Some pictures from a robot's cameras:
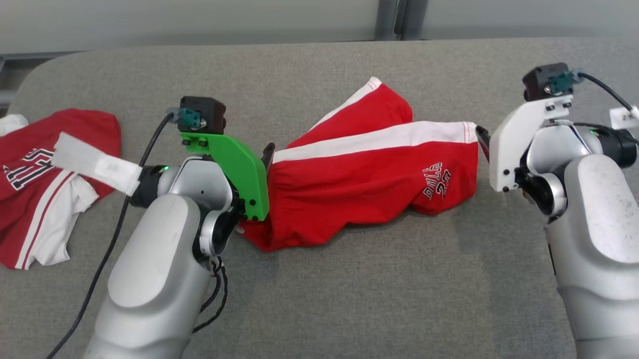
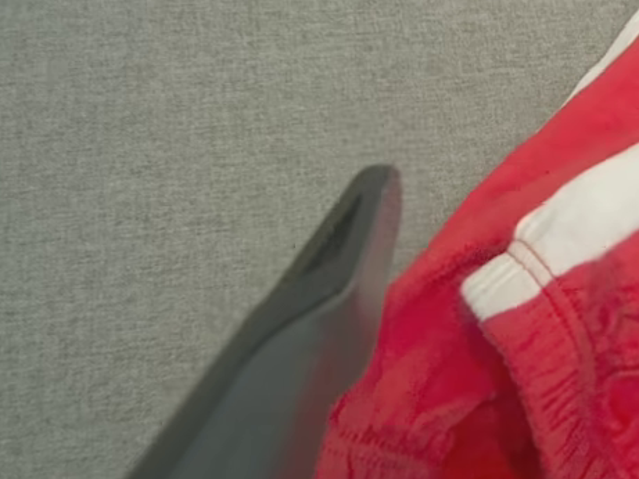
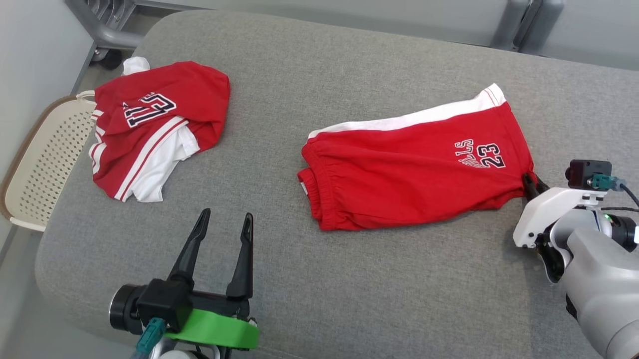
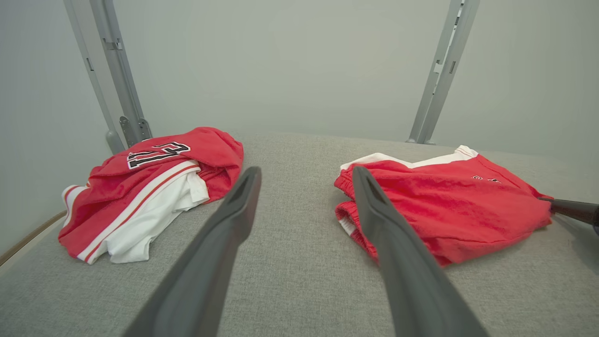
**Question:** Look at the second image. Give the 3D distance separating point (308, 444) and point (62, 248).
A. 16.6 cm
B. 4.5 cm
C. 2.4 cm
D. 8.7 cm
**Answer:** A

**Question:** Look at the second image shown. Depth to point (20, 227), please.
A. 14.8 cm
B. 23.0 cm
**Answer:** B

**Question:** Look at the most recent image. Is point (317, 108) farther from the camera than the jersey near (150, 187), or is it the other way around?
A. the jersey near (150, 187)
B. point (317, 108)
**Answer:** B

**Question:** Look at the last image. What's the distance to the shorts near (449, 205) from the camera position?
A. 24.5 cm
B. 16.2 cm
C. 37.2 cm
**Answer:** A

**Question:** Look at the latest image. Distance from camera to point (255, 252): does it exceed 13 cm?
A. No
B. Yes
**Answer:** B

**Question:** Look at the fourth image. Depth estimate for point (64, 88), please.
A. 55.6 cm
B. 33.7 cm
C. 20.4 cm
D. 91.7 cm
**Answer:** A

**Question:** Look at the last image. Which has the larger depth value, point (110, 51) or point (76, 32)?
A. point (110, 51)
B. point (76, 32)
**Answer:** A

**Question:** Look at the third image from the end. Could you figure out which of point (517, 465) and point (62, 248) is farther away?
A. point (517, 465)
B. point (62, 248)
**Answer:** B

